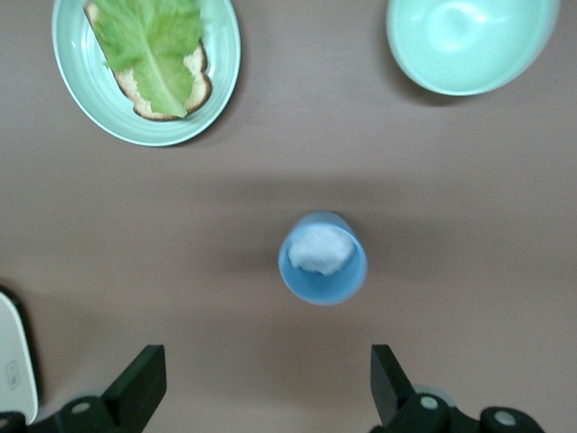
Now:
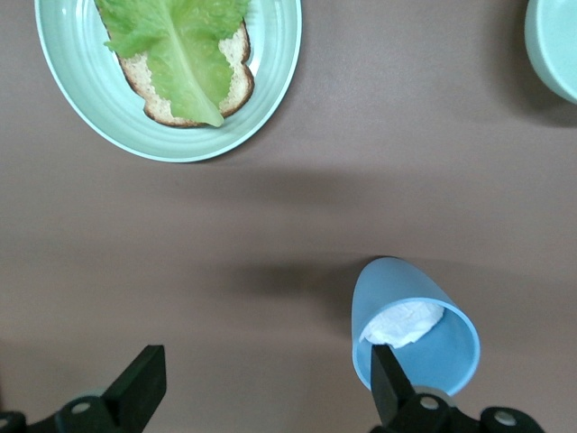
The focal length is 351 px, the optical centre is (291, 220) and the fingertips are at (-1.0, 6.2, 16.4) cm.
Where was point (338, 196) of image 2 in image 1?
[280, 167]
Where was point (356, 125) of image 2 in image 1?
[289, 113]
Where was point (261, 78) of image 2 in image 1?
[216, 82]
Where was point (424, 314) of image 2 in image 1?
[338, 245]
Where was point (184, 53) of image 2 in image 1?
[158, 68]
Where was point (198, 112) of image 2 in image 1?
[169, 108]
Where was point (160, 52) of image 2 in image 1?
[142, 68]
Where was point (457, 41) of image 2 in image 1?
[356, 47]
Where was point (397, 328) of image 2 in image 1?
[321, 257]
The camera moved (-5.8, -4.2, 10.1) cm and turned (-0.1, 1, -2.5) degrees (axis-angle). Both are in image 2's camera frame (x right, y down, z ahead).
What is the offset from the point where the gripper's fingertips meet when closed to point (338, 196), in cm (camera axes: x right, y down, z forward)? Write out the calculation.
Same point in image 1: (280, 167)
Lens distortion: small
Without the rotation = (280, 167) rotated by (0.1, -1, 2.5) degrees = (276, 166)
Disparity in x = 276 - 338 = -62 px
Pixels from centre = 276 - 291 = -15 px
Depth = (focal length * move right - pixels from centre * move ahead) / disparity = (351 * (-5.8) - (-15) * 10.1) / (-62) = (-2035.8 - (-151.5)) / (-62) = -1884.3 / (-62) = 30.4 cm
Right of the camera = (x - centre x) * depth / focal length = (338 - 291) * 30.4 / 351 = 4.1 cm
Down from the camera = (y - centre y) * depth / focal length = (196 - 220) * 30.4 / 351 = -2.1 cm
From the fingertips = (right, down, depth) - fingertips = (4.1, -2.1, 30.4) - (-1.0, 6.2, 16.4) = (5.1, -8.3, 14.0) cm
Between the fingers? no
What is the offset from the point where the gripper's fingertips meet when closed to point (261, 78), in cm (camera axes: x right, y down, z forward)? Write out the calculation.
Same point in image 1: (216, 82)
Lens distortion: small
Without the rotation = (216, 82) rotated by (0.1, -1, 2.5) degrees = (216, 77)
Disparity in x = 216 - 261 = -45 px
Pixels from centre = 216 - 291 = -75 px
Depth = (focal length * move right - pixels from centre * move ahead) / disparity = (351 * (-5.8) - (-75) * 10.1) / (-45) = (-2035.8 - (-757.5)) / (-45) = -1278.3 / (-45) = 28.4 cm
Right of the camera = (x - centre x) * depth / focal length = (261 - 291) * 28.4 / 351 = -2.4 cm
Down from the camera = (y - centre y) * depth / focal length = (78 - 220) * 28.4 / 351 = -11.5 cm
From the fingertips = (right, down, depth) - fingertips = (-2.4, -11.5, 28.4) - (-1.0, 6.2, 16.4) = (-1.4, -17.7, 12.0) cm
Between the fingers? no
